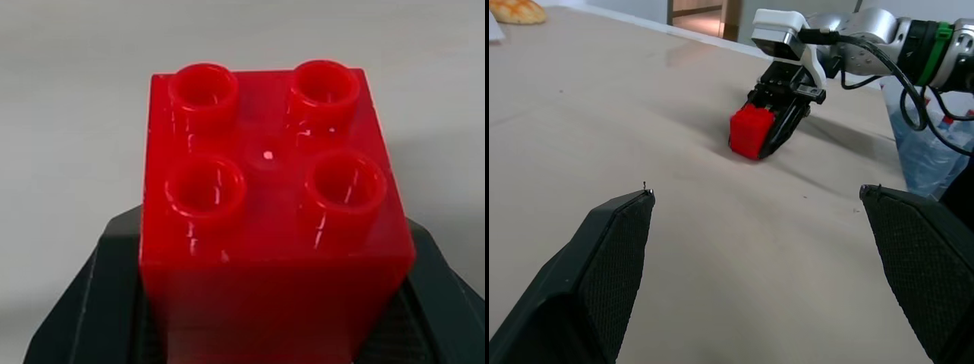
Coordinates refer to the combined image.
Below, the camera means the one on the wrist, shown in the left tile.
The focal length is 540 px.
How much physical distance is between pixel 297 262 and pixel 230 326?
0.017 m

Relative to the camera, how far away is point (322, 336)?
0.077 meters

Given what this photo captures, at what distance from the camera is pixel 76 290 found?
0.220 feet

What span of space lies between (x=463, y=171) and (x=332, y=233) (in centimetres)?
5.6

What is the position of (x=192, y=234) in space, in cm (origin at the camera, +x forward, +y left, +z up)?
(6.3, 0.6, -0.6)

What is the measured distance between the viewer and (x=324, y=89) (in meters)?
0.075

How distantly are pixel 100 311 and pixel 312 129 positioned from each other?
35 millimetres

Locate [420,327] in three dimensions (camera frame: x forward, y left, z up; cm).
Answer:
(6.5, -2.0, -1.7)

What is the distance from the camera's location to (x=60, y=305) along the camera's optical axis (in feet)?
0.214

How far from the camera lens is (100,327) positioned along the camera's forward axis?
61mm

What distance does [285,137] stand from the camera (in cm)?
7.2

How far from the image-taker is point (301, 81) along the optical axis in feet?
0.242

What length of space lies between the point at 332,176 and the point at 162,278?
24mm

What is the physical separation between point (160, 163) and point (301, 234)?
2.0cm

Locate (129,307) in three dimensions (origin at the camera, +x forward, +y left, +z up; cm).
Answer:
(6.3, 1.3, -1.5)

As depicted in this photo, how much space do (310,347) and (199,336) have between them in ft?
0.053

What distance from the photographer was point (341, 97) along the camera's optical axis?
0.075m

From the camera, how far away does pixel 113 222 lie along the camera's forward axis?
0.079 meters
